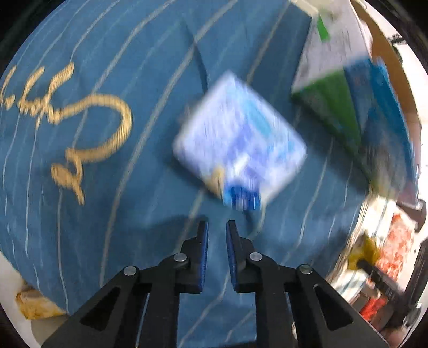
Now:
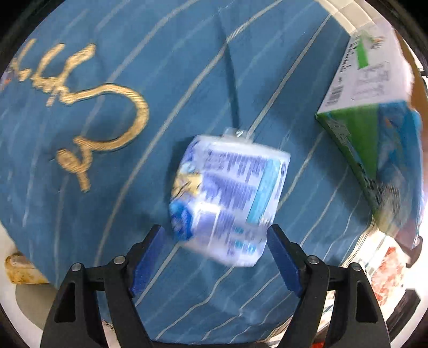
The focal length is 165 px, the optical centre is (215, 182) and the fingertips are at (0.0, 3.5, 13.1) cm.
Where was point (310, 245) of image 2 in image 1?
[313, 222]
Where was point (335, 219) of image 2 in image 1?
[331, 193]
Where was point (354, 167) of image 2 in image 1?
[339, 138]
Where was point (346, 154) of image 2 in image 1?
[327, 127]
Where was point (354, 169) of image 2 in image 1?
[339, 139]
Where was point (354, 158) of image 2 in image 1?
[336, 128]
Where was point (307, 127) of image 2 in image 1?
[284, 108]
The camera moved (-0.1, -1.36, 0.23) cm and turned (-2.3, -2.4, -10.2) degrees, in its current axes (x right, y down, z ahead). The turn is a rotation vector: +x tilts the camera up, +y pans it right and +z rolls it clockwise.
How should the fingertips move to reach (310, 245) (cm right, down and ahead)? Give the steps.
Match in image 1: (313, 222)
Lens distortion: too large to triangulate
Depth ≈ 17.2 cm
Right of the camera ≈ 12.1 cm
Down from the camera ≈ 8.0 cm
Offset = (right, down, depth) - fingertips = (12.1, 8.0, 17.2) - (0.0, 3.5, 13.1) = (12.1, 4.5, 4.1) cm
Between the fingers? no
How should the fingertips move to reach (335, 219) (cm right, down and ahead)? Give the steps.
Match in image 1: (331, 193)
Lens distortion: too large to triangulate
Depth ≈ 17.1 cm
Right of the camera ≈ 15.8 cm
Down from the camera ≈ 5.0 cm
Offset = (right, down, depth) - fingertips = (15.8, 5.0, 17.1) - (0.0, 3.5, 13.1) = (15.8, 1.5, 4.0) cm
Between the fingers? no
